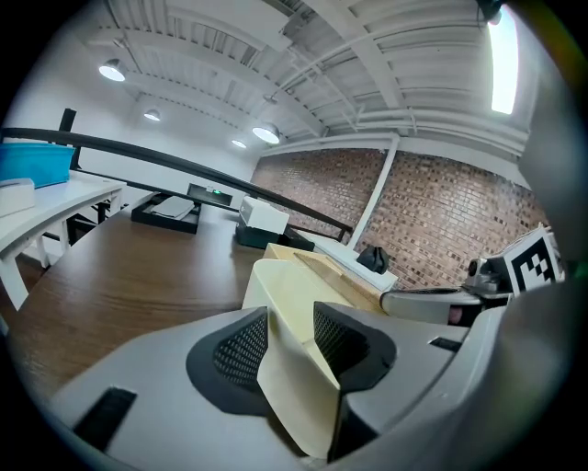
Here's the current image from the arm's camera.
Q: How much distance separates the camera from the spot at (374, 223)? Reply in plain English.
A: Approximately 6.0 ft.
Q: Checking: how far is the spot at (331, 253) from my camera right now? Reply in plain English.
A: Roughly 3.1 ft.
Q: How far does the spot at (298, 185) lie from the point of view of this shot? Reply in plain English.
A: It's roughly 11.2 ft from the lens.
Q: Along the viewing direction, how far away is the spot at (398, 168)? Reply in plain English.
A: Depth: 5.3 ft.
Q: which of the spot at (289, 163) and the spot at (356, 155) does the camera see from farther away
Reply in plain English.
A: The spot at (289, 163), I'd say.
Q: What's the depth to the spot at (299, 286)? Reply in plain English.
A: It's roughly 0.6 ft from the lens.
